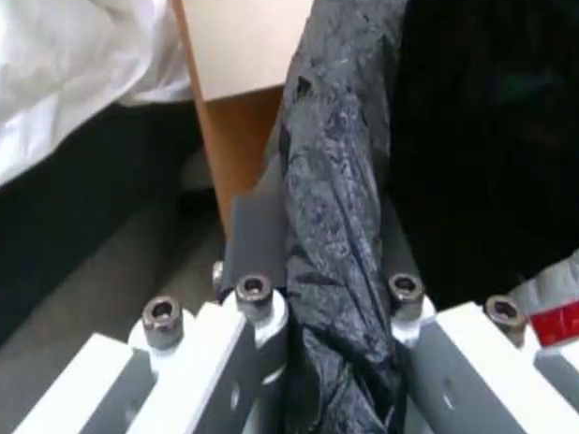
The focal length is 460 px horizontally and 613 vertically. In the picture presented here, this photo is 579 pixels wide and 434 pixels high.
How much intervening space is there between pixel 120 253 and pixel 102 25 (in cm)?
33.6

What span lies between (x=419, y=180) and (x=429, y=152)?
0.038 feet

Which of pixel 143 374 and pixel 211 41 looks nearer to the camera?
pixel 143 374

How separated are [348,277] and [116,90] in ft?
1.549

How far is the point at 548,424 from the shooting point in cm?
6.4

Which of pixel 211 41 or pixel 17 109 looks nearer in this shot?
pixel 17 109

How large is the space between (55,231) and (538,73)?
48.5 cm

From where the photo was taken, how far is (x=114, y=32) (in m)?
0.483

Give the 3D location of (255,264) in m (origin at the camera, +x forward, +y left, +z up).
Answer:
(0.102, 0.008, -0.008)

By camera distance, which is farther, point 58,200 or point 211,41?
point 211,41

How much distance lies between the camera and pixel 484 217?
227mm

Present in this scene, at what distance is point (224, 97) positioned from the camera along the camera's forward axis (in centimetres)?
61.0

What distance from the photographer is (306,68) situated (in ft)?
0.373

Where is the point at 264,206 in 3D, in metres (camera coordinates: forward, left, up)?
(0.115, 0.006, 0.002)

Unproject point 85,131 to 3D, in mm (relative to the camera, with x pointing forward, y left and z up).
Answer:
(525, 241, 76)

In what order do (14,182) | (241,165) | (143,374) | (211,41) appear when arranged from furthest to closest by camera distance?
1. (241,165)
2. (211,41)
3. (14,182)
4. (143,374)

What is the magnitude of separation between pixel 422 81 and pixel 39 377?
51.4 centimetres

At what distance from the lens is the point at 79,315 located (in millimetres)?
604

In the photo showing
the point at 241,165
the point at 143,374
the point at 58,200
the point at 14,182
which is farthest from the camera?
the point at 241,165

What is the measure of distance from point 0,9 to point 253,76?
291 mm

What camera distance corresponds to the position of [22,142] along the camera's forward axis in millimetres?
405

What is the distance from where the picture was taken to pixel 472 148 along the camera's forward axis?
0.690 feet

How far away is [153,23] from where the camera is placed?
49.2cm
